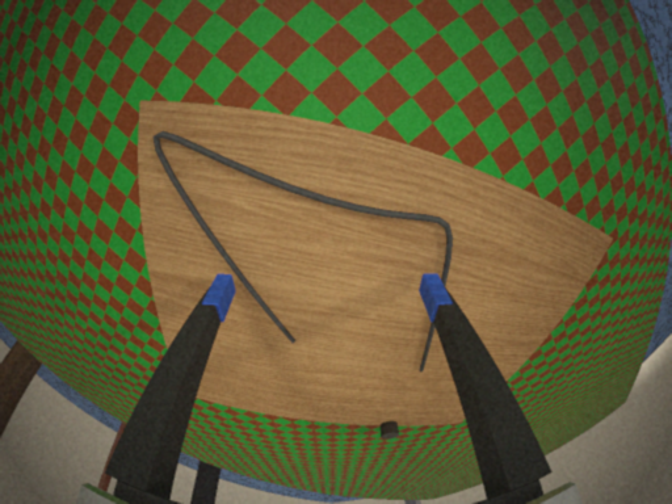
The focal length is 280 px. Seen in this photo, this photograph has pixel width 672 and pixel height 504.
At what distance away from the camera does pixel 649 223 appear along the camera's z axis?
0.428 feet

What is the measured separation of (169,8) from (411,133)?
128mm

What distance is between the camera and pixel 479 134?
110 millimetres

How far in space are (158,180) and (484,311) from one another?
21.1cm

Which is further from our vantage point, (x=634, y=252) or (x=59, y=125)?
(x=634, y=252)

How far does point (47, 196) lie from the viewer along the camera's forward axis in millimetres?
118

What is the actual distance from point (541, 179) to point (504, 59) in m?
0.067

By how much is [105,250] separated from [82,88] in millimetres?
104

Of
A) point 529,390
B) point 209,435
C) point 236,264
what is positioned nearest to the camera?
point 236,264

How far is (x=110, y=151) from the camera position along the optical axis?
0.359 ft

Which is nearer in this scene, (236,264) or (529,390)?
(236,264)

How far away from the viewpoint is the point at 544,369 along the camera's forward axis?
222 mm

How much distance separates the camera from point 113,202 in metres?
0.125

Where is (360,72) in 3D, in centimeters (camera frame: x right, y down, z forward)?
(1.0, -7.4, 9.8)

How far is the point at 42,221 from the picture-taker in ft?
0.418

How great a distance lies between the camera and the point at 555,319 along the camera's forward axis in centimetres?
17.8

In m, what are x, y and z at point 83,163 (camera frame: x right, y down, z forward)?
(-0.148, -0.052, 0.110)
